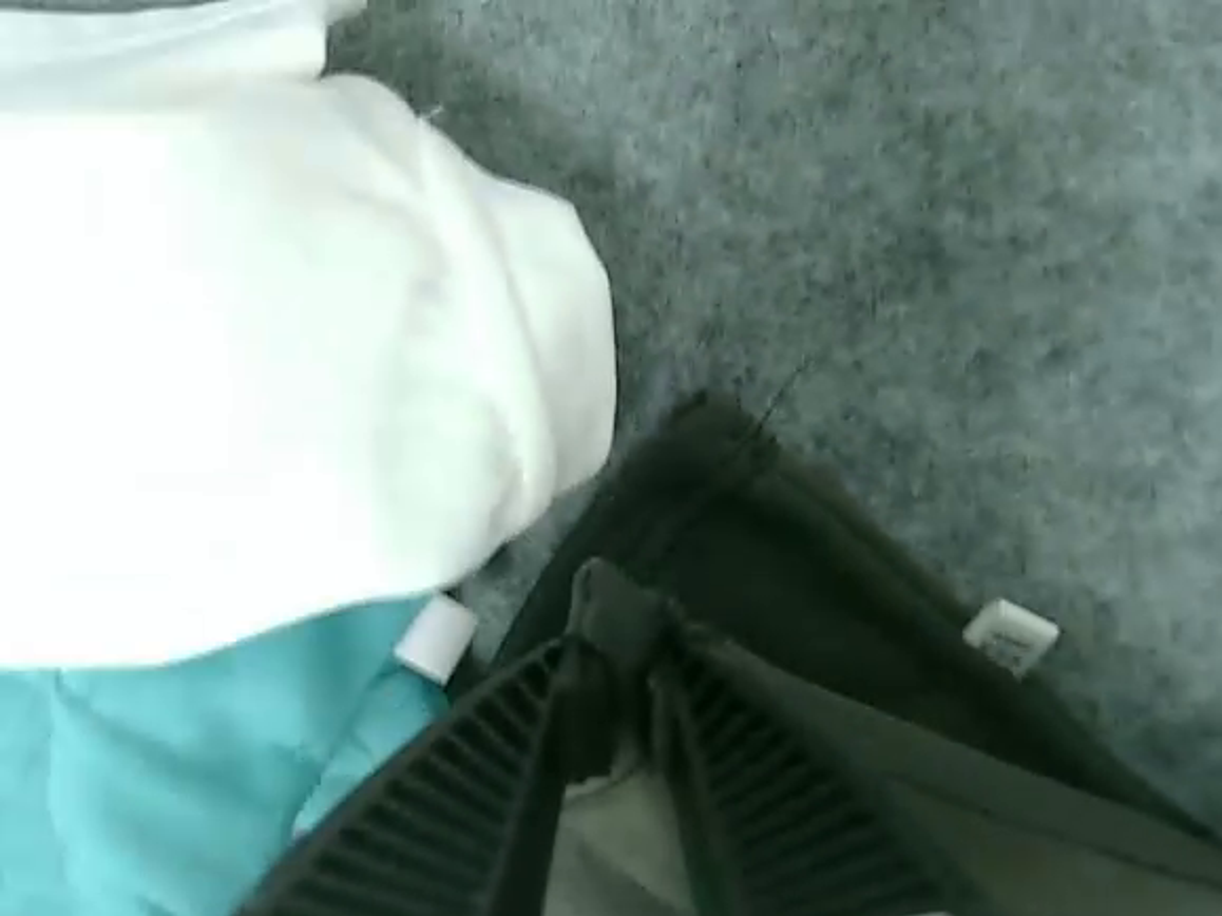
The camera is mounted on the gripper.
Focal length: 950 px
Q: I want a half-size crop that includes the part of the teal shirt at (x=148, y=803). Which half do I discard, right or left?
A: right
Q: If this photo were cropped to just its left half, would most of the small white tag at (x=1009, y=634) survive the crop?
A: no
